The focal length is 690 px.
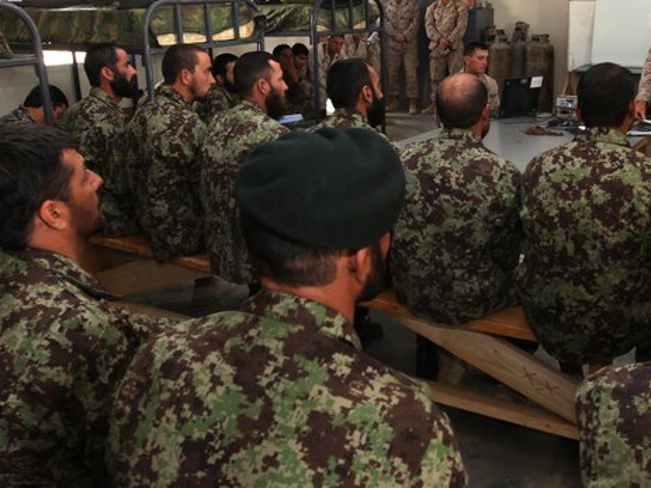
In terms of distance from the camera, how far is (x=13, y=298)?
53.0 inches

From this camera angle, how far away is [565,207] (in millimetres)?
2121

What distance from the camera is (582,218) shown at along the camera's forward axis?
6.90 ft

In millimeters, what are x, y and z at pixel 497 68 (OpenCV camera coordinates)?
(2259, -2317, 8841)

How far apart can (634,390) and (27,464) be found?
1122 millimetres

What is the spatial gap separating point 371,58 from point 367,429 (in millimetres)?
9283

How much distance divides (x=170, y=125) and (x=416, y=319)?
150 centimetres

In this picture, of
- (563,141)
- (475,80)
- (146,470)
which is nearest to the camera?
(146,470)

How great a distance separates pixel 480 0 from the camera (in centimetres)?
988

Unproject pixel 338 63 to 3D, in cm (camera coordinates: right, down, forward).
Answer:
(6, -84, 320)

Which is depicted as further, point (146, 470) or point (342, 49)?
point (342, 49)

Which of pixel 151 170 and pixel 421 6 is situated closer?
pixel 151 170

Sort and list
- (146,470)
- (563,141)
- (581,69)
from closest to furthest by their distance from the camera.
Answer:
(146,470), (563,141), (581,69)

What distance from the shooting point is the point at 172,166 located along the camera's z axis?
333cm

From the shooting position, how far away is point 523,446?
263cm

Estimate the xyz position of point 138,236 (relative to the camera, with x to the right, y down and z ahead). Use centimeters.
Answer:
(-99, -4, 378)

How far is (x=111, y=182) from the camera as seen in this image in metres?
3.68

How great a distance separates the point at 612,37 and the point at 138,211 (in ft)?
23.0

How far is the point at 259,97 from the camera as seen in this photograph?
128 inches

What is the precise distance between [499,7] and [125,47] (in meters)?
6.96

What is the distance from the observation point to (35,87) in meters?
5.04

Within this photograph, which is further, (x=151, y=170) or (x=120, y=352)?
(x=151, y=170)

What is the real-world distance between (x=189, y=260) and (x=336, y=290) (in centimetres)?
258
